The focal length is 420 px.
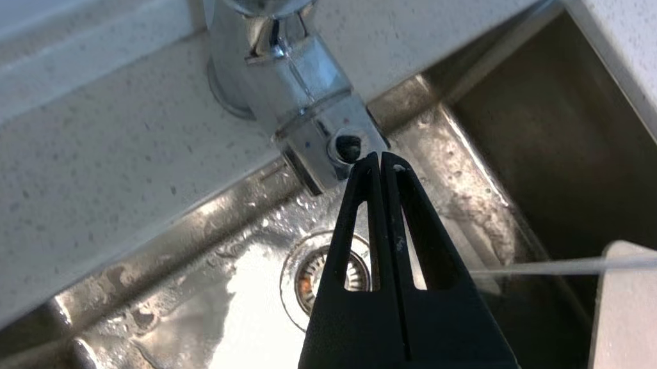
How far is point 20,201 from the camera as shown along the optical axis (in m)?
0.21

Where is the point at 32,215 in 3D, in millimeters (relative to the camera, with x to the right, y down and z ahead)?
(-146, 15, 209)

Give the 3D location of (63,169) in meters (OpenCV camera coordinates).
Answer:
(-0.134, -0.008, 0.214)

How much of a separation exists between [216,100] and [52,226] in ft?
0.34

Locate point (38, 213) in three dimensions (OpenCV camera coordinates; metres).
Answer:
(-0.143, 0.014, 0.210)

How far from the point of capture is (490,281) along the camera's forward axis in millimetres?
474

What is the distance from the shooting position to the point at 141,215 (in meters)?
0.22

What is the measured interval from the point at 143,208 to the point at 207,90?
7.3 centimetres

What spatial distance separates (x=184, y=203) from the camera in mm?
220

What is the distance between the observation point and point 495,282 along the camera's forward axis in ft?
1.55

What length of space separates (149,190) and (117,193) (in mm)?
16

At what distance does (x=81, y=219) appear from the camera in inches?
8.35

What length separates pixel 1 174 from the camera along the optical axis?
210mm

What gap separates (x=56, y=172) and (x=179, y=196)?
61 mm

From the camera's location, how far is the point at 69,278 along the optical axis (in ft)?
0.68

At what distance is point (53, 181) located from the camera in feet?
0.70
